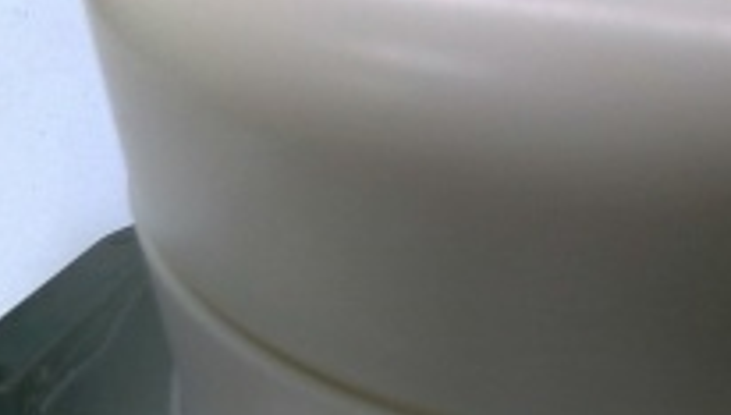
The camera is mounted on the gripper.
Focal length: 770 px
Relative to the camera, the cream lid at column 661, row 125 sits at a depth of 5 centimeters.
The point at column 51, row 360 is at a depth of 7 centimeters.
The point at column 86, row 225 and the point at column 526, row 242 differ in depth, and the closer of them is the point at column 526, row 242.
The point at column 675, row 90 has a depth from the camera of 4 centimeters.
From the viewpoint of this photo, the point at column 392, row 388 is 6 centimeters away.
